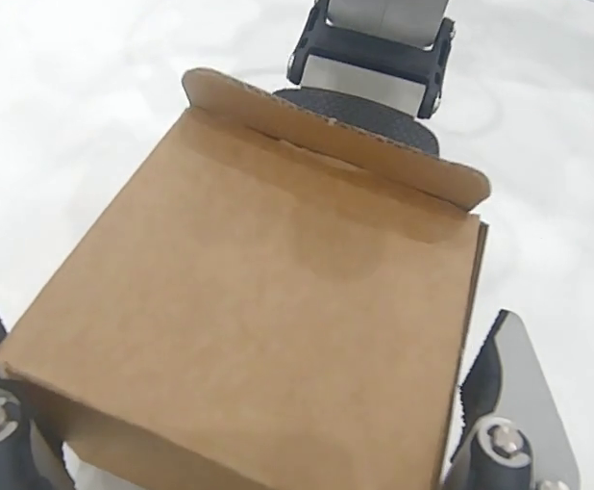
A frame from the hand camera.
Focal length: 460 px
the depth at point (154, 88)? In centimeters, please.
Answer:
Around 25.7 cm.
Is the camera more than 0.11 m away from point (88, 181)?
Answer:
Yes.
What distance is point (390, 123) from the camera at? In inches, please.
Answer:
Around 6.6 in.
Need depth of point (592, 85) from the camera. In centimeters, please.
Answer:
Around 35.4 cm.
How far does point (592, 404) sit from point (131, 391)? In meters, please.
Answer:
Around 0.190 m.
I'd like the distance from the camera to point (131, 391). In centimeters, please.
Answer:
Around 7.5 cm.
